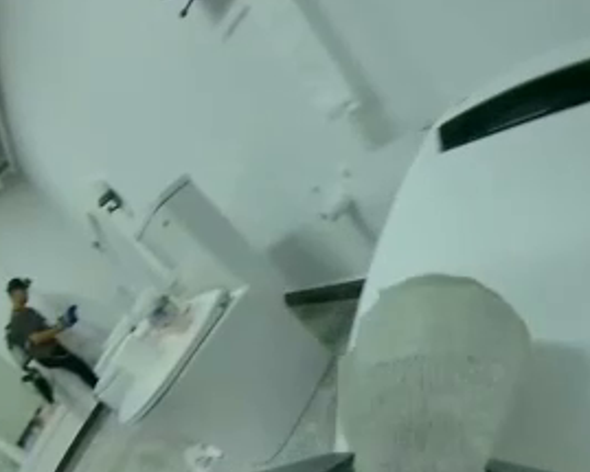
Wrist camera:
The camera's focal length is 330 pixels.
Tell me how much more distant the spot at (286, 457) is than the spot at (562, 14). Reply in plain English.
0.49m.
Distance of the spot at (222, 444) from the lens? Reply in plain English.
Looks like 0.84m.
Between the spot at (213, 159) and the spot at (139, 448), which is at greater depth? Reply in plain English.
The spot at (139, 448) is deeper.
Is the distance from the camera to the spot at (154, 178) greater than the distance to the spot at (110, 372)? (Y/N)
Y
